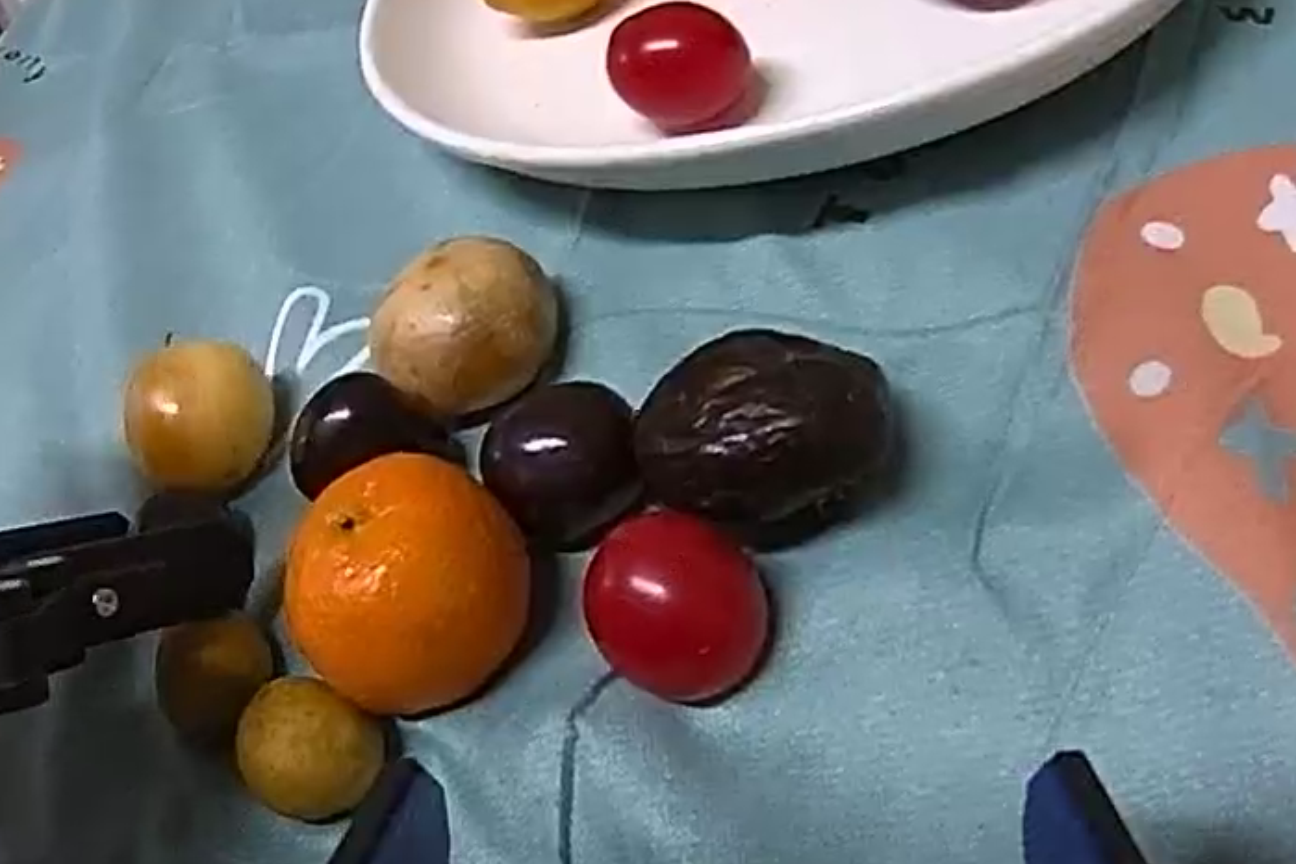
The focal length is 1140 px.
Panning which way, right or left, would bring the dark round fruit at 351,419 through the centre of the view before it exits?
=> Left.
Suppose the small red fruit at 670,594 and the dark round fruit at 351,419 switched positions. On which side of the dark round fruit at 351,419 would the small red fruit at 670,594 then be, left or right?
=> Left.
